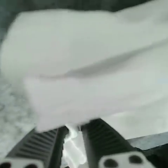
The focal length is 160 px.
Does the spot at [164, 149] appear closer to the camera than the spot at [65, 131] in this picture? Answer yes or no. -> no
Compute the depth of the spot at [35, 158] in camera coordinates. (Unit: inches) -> about 3.0 inches
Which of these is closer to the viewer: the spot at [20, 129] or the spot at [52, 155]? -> the spot at [52, 155]
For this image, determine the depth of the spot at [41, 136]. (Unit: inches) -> about 3.7 inches
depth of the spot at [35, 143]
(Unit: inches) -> about 3.4 inches
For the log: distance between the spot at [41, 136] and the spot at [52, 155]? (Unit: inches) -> about 0.6 inches
